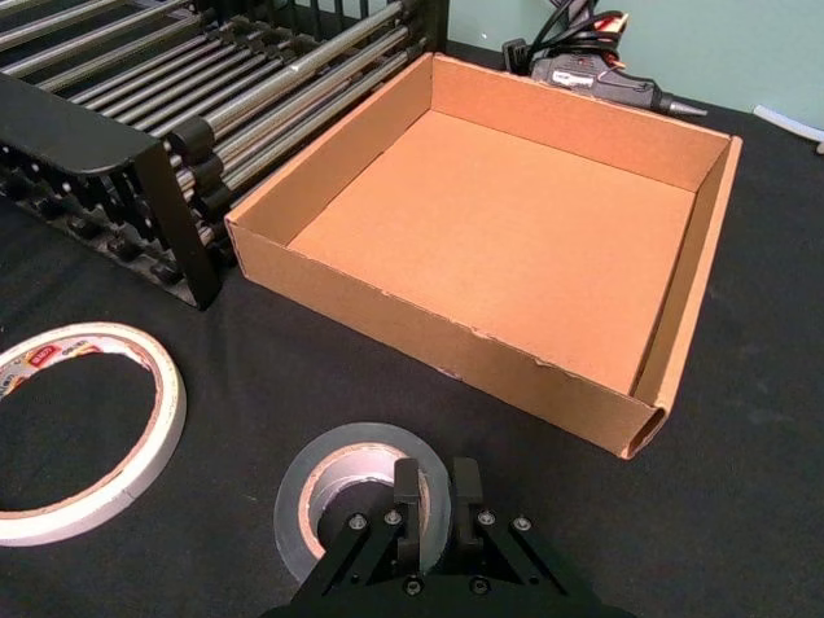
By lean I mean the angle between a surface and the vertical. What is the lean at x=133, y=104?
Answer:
~82°.
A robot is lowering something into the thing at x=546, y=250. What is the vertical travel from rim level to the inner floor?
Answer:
~4 centimeters.
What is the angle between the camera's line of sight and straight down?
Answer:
~40°.
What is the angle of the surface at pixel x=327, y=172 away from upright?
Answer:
~1°.
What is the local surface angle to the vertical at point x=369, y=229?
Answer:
~90°.
